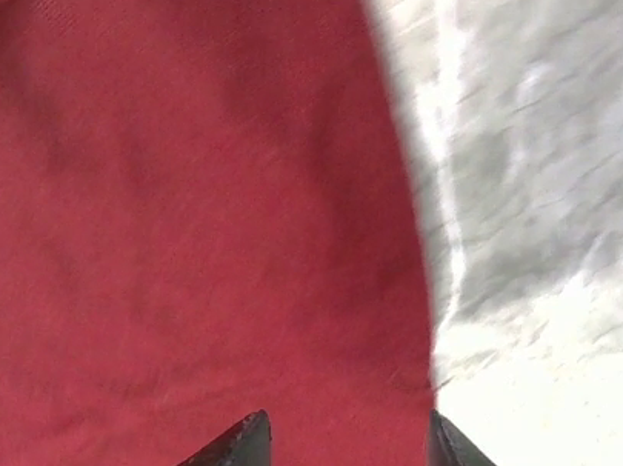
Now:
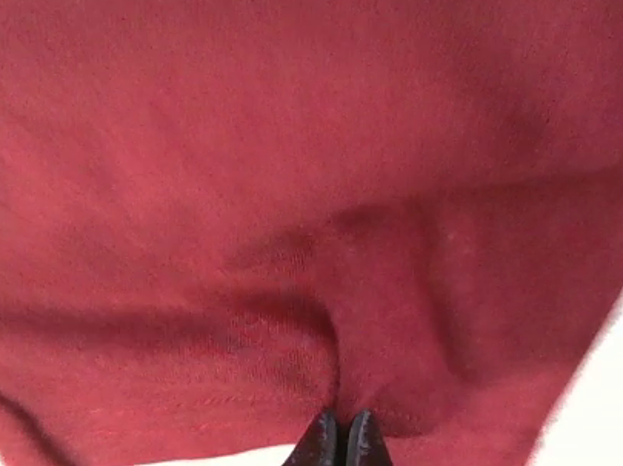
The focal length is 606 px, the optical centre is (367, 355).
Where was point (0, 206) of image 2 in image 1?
out of view
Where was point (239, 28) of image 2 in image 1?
out of view
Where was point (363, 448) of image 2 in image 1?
on the gripper
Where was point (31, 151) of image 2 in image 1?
out of view
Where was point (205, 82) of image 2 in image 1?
out of view
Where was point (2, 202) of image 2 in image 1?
out of view
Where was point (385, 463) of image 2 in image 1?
on the gripper
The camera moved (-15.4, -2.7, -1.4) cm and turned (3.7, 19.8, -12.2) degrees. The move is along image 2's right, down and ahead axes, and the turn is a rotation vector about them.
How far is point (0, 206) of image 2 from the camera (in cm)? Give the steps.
Match in image 1: out of view, so can't triangulate
Depth ≈ 12.6 cm
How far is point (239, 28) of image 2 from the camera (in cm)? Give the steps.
Match in image 1: out of view, so can't triangulate
Depth ≈ 10.5 cm
